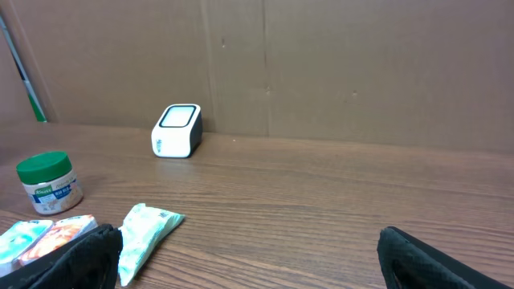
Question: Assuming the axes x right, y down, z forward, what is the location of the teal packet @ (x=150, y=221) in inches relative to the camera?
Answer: [-5.5, 4.1, 13.7]

